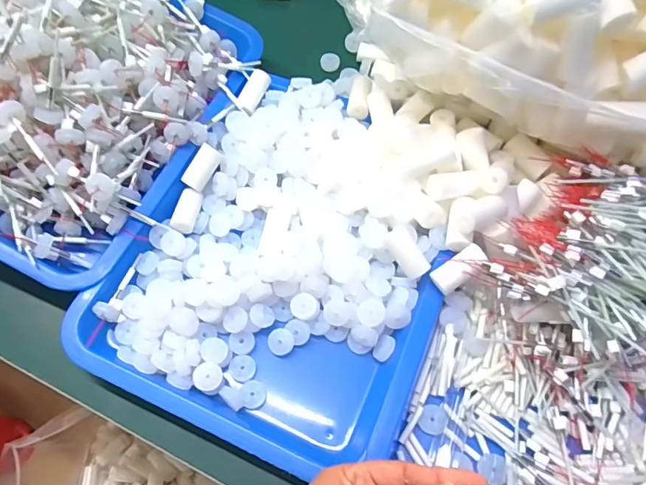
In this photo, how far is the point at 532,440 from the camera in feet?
1.073

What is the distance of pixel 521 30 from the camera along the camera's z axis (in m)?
0.315

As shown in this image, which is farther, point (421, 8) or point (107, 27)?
point (107, 27)

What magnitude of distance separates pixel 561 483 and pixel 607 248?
16.5 cm

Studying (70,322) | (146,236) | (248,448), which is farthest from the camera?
(146,236)

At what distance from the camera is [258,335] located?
1.172 ft

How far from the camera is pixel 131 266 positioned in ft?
1.197

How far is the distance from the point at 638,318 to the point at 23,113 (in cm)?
46.5

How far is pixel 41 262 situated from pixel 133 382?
12.5 centimetres

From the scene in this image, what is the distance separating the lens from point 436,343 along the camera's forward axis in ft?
1.145

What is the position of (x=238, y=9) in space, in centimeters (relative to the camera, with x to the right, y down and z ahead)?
(-10.6, -28.3, 56.5)

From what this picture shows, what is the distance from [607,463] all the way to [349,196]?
271 mm

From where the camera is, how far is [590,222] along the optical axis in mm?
337

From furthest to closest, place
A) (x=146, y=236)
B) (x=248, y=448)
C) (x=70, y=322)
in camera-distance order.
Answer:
(x=146, y=236) → (x=70, y=322) → (x=248, y=448)

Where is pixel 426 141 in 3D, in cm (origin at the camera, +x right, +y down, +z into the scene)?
(8.5, -8.3, 39.2)

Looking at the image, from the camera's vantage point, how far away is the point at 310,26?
58.2 cm

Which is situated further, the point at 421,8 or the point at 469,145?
the point at 469,145

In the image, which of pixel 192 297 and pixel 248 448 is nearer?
pixel 248 448

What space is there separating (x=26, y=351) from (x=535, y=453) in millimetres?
409

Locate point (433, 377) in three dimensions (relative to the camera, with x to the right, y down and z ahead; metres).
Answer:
(0.083, 0.104, 0.344)

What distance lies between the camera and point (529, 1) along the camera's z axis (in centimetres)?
31.2

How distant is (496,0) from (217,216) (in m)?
0.258

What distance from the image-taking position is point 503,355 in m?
0.351
